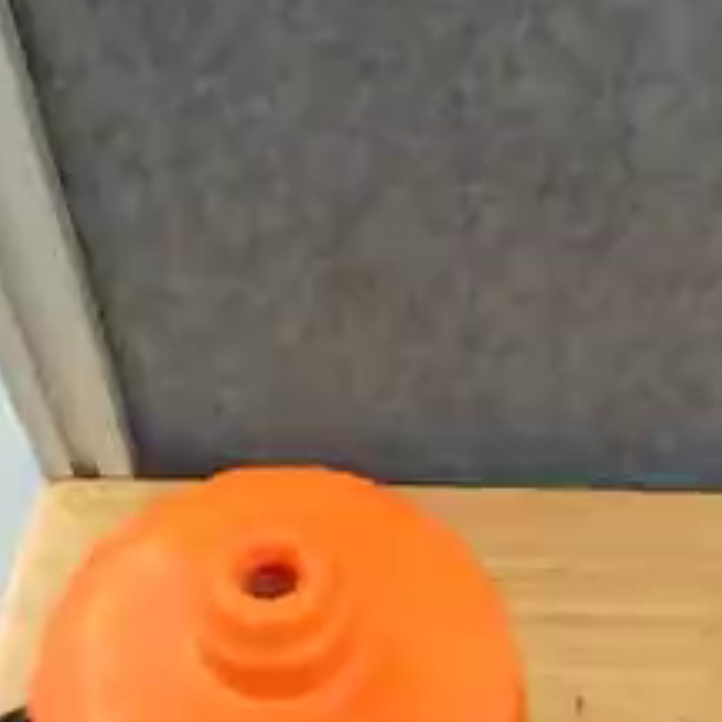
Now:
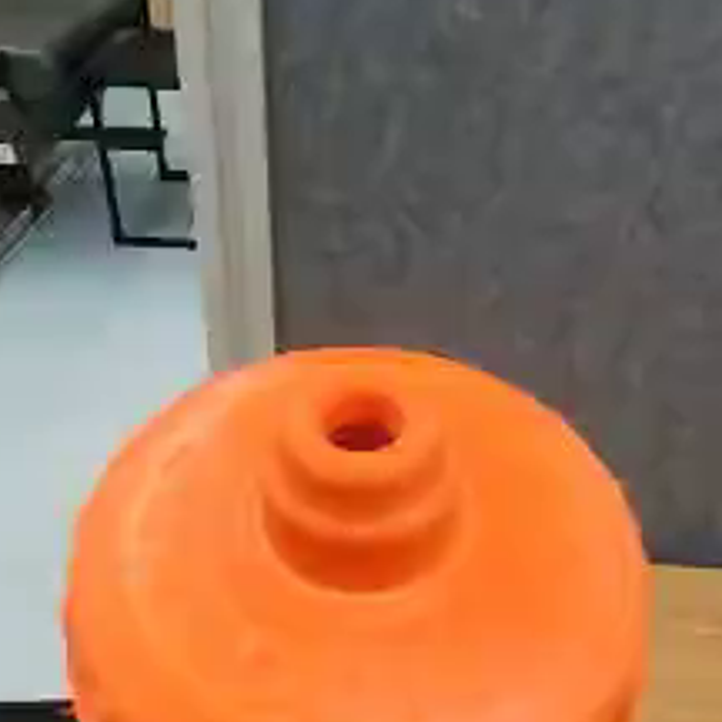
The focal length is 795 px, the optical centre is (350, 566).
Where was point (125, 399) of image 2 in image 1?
hidden
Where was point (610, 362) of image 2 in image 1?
[711, 136]
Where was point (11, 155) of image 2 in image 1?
out of view
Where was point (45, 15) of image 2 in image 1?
out of view
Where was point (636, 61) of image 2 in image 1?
out of view
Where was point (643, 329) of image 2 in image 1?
out of view
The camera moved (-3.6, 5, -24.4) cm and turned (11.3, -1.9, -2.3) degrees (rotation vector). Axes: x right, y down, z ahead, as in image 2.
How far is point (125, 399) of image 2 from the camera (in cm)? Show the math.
In image 1: hidden, so can't triangulate
Depth ≈ 210.2 cm
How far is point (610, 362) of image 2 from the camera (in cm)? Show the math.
In image 1: (711, 136)
Lens distortion: small
Without the rotation = (711, 136) rotated by (-11.3, 1.9, 2.3) degrees = (726, 330)
Shift in x = 726 - 610 = 116 px
Pixels from centre = 726 - 350 = 376 px
Depth = (focal length · move right - pixels from centre · move ahead) / shift = (795 · (-3.6) - 376 · (-24.4)) / 116 = (-2862 - (-9174.4)) / 116 = 6312.4 / 116 = 54.4 cm
